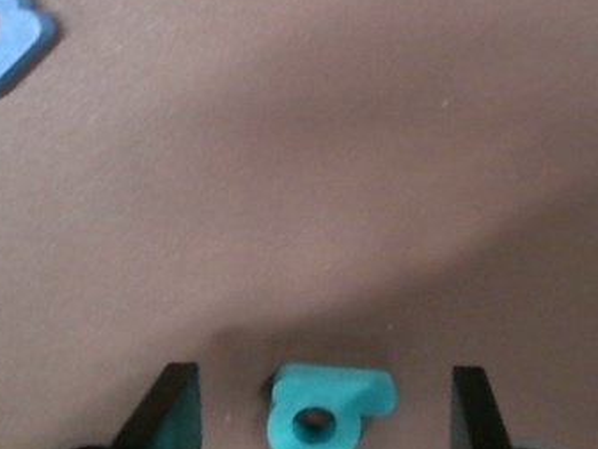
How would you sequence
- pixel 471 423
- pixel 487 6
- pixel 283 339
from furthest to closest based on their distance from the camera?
pixel 283 339, pixel 487 6, pixel 471 423

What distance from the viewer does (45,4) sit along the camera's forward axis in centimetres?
16.5

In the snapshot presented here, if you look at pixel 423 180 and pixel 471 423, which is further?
pixel 423 180

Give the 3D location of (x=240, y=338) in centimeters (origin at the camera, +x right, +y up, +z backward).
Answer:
(-1.5, -2.9, -18.5)

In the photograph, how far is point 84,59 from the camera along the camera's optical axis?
16.8 centimetres

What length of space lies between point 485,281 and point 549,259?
1.8cm

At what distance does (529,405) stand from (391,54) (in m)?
0.10

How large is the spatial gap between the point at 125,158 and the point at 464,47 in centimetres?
8.9

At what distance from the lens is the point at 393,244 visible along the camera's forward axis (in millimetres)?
180

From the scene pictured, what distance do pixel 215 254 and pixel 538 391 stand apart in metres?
0.10

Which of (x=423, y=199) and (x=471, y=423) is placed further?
(x=423, y=199)

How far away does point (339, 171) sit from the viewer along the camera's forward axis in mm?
175

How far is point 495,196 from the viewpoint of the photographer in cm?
17.7

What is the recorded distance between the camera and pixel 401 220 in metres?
0.18

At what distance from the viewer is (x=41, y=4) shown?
6.51 inches

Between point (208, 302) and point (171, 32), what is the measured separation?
0.225 feet

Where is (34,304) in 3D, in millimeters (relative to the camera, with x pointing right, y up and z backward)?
(-65, -19, -182)

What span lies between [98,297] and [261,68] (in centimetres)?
7.1

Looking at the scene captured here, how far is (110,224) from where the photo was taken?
0.583 feet

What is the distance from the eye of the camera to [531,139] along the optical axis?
0.17 m

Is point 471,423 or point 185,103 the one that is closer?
point 471,423

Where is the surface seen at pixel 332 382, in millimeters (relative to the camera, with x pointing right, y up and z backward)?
(9, -40, -181)

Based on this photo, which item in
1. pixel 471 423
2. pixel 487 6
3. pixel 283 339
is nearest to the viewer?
pixel 471 423
